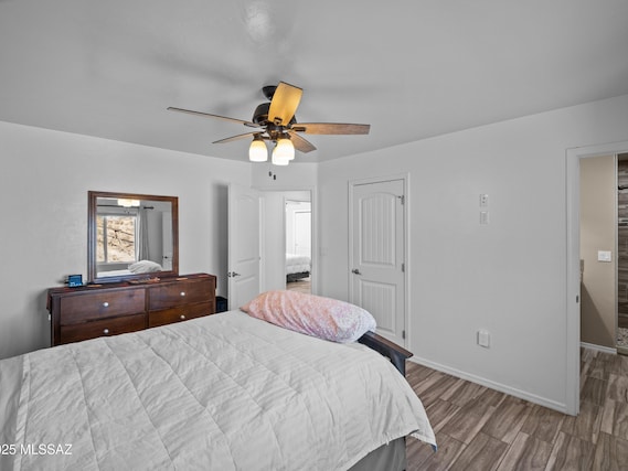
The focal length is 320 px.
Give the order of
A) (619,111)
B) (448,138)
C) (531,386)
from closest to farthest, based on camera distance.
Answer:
(619,111) < (531,386) < (448,138)

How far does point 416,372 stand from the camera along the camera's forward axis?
10.2ft

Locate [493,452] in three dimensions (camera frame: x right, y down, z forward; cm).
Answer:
(115, 138, 195)

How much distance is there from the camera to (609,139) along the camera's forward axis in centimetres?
217

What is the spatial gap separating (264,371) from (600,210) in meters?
4.11

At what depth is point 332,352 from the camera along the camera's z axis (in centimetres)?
165

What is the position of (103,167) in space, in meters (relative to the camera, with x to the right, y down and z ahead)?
(-2.15, -0.70, 3.34)

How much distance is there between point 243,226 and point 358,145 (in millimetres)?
1724

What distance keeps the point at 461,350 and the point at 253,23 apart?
3.08m

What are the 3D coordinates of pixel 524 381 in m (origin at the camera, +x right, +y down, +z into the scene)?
(1.78, 1.22, 2.57)

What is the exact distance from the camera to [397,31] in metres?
1.49

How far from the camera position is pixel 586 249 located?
354 centimetres

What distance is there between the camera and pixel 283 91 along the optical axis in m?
1.63

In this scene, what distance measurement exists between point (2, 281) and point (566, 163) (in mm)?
4769

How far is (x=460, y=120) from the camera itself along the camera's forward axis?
8.77 ft

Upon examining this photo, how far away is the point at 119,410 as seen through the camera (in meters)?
1.21

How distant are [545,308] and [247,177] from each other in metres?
3.69

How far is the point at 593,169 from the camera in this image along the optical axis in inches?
136

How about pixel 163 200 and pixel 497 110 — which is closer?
pixel 497 110

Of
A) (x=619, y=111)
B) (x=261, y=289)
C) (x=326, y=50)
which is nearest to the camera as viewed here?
(x=326, y=50)

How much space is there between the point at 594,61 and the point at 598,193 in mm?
2470

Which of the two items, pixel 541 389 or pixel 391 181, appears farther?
pixel 391 181

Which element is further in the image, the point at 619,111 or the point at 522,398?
the point at 522,398
